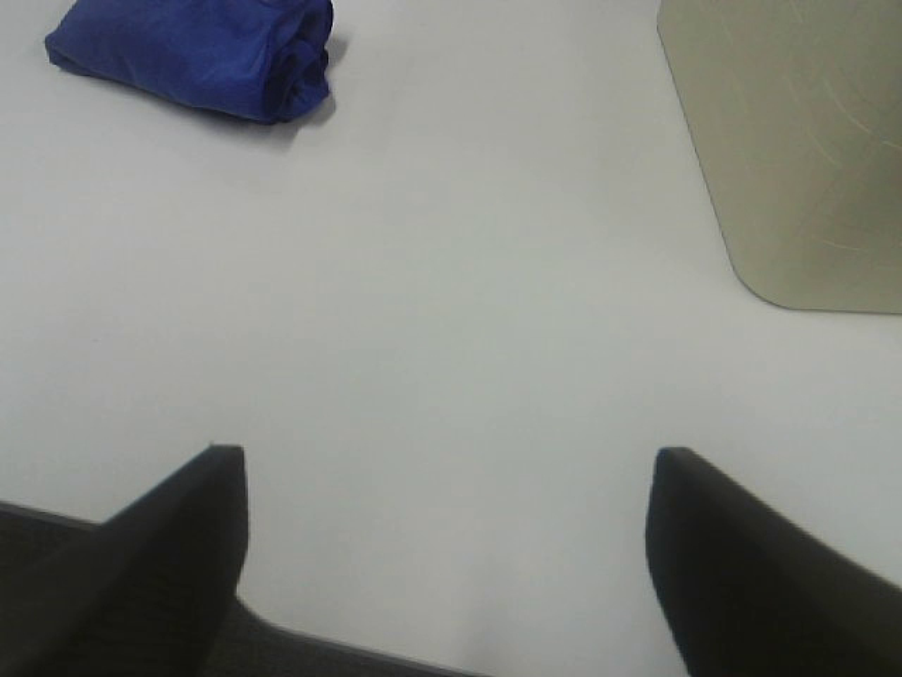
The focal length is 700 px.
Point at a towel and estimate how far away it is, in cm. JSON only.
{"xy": [248, 59], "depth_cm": 44.4}
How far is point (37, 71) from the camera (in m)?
0.498
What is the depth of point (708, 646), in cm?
9.8
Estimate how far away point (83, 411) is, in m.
0.361
